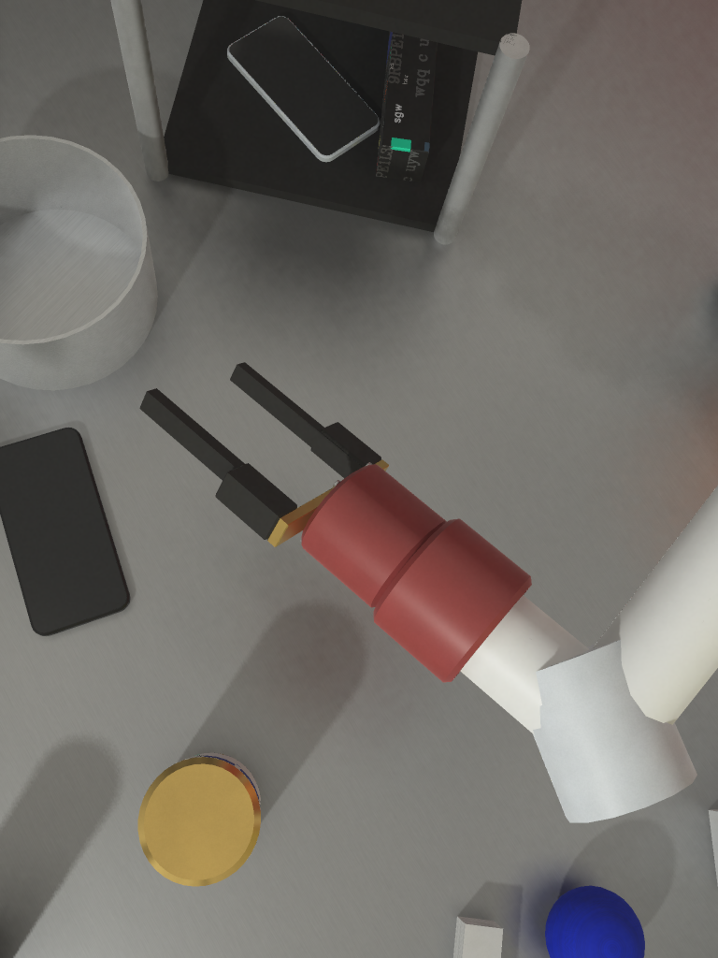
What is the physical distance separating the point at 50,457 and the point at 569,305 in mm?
456

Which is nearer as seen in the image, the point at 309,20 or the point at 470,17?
the point at 470,17

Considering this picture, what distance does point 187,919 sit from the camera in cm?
62.5

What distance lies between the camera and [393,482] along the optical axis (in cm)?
48.2

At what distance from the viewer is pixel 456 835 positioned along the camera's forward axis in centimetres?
65.8

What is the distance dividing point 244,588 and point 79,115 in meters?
0.444

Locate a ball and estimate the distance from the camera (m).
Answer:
[593, 926], 0.593 m

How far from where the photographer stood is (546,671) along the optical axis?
1.414 feet

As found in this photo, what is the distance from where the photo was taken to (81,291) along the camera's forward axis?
738mm

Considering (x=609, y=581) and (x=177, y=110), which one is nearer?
(x=609, y=581)

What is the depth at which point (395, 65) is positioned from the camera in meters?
0.769

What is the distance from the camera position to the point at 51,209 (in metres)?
0.754

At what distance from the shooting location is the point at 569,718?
0.425 m

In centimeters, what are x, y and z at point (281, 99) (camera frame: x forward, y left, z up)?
(78.9, 6.8, 33.5)

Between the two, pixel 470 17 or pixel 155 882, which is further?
pixel 155 882

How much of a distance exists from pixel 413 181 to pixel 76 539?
0.420m

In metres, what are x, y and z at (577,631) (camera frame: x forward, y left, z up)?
(0.709, -0.173, -0.120)

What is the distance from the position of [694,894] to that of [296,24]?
804 mm
